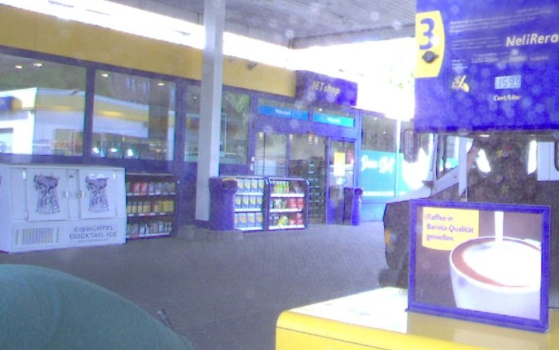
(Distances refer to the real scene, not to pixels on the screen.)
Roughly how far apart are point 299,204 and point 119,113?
550cm

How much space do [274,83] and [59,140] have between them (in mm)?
5363

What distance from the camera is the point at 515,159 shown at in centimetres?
555

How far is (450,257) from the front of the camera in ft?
17.6

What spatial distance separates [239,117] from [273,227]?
7440mm

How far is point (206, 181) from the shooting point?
42.3ft

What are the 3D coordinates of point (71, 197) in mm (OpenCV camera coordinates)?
(-3049, 306, 10849)

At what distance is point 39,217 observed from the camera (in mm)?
10458

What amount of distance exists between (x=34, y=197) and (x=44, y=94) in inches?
273

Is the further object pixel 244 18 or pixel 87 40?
pixel 244 18

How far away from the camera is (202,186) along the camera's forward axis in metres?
12.9

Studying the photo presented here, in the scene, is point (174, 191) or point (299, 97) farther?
point (299, 97)

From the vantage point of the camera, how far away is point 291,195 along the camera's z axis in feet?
49.1

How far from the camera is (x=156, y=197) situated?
12.9 meters

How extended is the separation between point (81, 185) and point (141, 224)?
1560 millimetres

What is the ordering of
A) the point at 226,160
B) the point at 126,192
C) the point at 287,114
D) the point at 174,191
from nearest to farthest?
1. the point at 126,192
2. the point at 174,191
3. the point at 226,160
4. the point at 287,114

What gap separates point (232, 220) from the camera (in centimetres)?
1263

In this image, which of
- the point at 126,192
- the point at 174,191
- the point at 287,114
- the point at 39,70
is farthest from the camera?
the point at 287,114

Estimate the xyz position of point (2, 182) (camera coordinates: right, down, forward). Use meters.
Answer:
(-3.84, 0.08, 10.44)

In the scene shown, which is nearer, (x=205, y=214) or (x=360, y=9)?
(x=205, y=214)

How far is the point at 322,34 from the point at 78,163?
7433mm

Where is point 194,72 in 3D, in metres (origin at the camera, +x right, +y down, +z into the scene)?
(-1.59, -1.93, 13.47)

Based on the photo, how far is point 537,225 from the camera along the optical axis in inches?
220
